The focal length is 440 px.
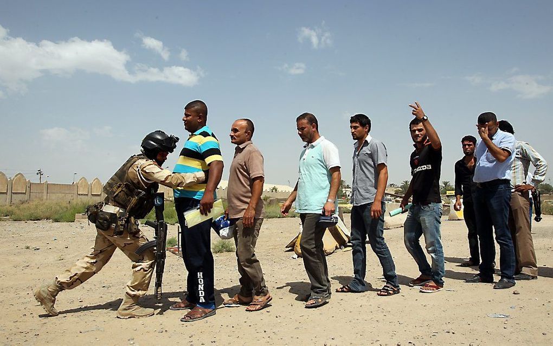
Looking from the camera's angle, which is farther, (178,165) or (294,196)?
(294,196)

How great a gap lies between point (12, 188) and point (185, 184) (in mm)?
30035

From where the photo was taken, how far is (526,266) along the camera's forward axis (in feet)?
19.8

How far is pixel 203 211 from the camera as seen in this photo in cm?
447

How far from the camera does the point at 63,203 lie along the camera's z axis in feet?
90.0

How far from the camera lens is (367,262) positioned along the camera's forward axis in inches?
299

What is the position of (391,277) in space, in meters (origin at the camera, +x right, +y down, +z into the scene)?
(1.36, 1.23, 5.14)

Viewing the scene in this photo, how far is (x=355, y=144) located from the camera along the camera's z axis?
18.2 ft

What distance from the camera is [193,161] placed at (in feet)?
15.2

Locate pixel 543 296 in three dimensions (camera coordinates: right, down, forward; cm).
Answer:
(302, 139, 492)

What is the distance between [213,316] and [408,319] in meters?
1.97

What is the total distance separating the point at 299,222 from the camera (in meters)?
15.8

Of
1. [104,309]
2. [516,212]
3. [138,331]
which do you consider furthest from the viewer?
[516,212]

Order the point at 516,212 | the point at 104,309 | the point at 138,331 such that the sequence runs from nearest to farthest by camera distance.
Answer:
the point at 138,331
the point at 104,309
the point at 516,212

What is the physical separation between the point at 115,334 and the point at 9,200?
98.1ft

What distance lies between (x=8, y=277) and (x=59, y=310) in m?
2.63

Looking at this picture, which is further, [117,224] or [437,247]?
[437,247]

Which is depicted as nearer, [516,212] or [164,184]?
[164,184]

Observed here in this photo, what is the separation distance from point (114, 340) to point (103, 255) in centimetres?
118

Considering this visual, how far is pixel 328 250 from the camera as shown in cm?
883

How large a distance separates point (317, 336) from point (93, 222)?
8.63 feet

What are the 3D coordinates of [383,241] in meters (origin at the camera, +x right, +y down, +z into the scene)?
(1.27, 0.81, 5.20)

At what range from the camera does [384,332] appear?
3787 mm
